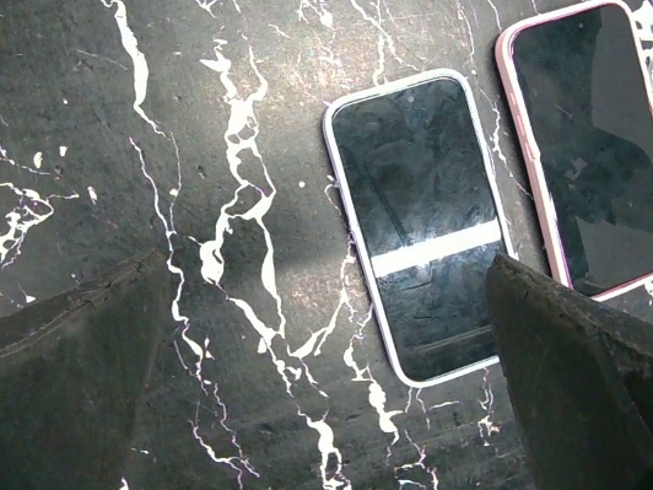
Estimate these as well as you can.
Input: depth from camera for the white-edged phone seen at (420, 220)
Output: 265 millimetres
Input: You're trying to reach the pink-edged phone seen at (591, 146). Move left or right?
Output: Right
Input: The white-edged phone seen at (420, 220) is to the right of the end effector, true? Reply YES or NO.
Output: YES
Input: How far should I advance the hand so its fingertips are level with the pink-edged phone seen at (591, 146)?
Output: 115 millimetres
